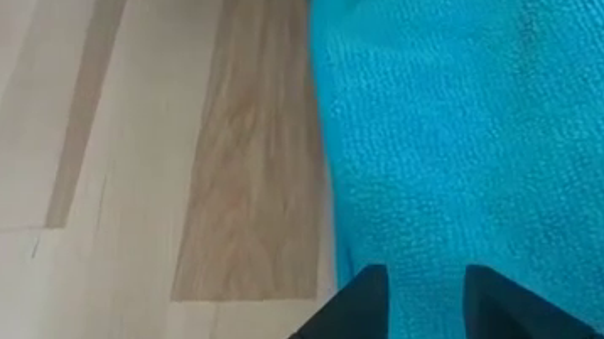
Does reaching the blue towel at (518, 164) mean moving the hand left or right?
The blue towel at (518, 164)? right.
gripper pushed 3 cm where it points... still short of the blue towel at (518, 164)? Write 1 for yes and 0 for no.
1
